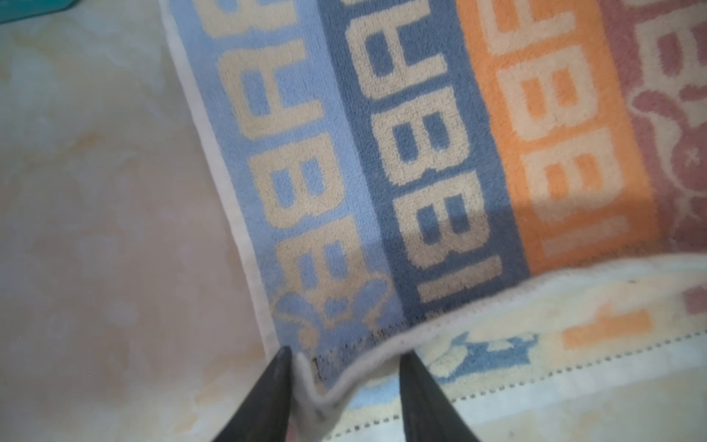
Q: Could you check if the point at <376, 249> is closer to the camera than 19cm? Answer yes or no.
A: yes
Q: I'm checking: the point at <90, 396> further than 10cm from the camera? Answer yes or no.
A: yes
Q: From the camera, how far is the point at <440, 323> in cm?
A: 10.9
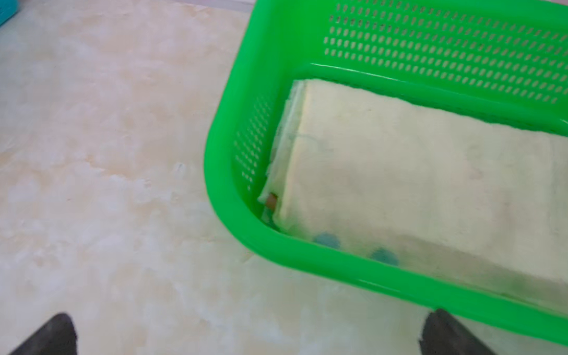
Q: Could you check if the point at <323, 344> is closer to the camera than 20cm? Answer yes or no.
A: no
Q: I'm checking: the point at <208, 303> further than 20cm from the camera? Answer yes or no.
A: yes
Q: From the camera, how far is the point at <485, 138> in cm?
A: 30.2
